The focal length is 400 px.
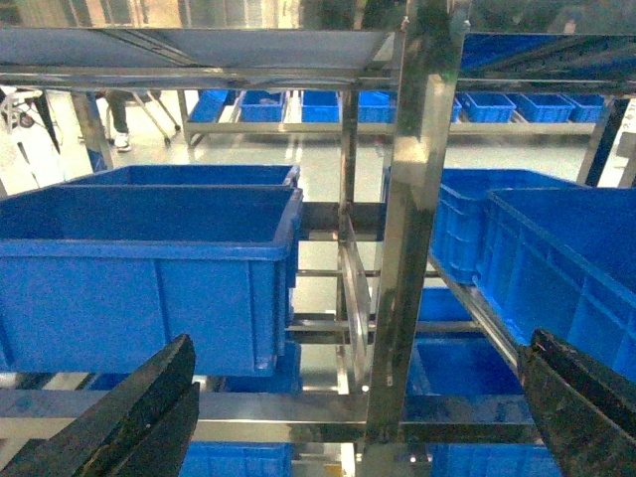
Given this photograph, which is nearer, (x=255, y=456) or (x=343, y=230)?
(x=255, y=456)

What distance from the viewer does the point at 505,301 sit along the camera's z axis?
58.1 cm

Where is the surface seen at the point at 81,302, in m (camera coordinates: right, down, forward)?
(-0.275, 0.060, 0.449)

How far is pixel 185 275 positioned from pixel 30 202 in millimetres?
446

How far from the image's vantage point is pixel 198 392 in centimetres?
10.4

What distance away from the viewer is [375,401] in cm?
41.2

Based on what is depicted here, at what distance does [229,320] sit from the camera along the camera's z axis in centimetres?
45.4

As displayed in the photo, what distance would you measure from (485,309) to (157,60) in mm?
590

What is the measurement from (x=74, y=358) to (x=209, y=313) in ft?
0.602

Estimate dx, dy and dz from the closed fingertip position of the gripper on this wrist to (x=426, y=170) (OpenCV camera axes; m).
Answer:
(0.062, -0.079, 0.187)

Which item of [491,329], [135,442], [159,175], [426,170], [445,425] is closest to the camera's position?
[135,442]

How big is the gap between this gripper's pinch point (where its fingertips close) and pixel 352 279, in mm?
685

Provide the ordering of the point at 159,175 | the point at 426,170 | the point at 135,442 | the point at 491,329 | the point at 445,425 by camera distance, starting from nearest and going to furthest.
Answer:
the point at 135,442
the point at 426,170
the point at 445,425
the point at 491,329
the point at 159,175

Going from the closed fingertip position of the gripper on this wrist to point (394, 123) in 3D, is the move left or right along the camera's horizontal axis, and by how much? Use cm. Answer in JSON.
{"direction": "right", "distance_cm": 3.8}

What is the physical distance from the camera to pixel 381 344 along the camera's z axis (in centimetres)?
37.2

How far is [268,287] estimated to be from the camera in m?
0.442

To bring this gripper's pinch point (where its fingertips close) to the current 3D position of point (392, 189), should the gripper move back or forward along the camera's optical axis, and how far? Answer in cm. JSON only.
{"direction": "forward", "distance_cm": 19.5}

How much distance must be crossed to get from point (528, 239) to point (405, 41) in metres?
0.363

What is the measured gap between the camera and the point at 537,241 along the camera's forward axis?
19.59 inches

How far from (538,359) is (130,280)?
0.431 m

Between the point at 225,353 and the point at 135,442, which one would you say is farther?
the point at 225,353

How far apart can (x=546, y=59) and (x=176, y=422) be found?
530 mm

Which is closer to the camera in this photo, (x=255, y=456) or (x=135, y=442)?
(x=135, y=442)

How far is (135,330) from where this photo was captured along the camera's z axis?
0.462 m

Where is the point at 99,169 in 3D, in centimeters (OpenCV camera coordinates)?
(-58.7, -20.5, 103.4)

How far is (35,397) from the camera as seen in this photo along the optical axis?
0.466m

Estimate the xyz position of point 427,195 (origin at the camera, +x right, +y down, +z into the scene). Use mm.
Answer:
(74, -39, 297)
